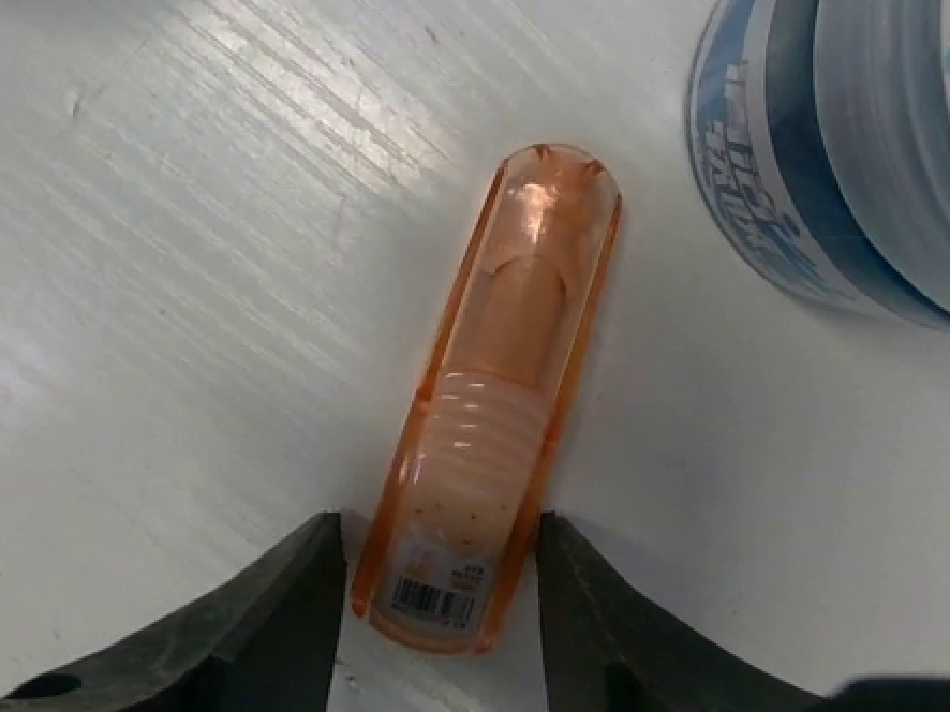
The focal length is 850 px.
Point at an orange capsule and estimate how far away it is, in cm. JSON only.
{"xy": [492, 402], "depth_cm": 13.6}
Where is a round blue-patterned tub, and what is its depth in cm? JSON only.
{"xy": [936, 123], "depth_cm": 7.0}
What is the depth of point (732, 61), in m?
0.11
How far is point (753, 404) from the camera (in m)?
0.14
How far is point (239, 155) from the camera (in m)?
0.14
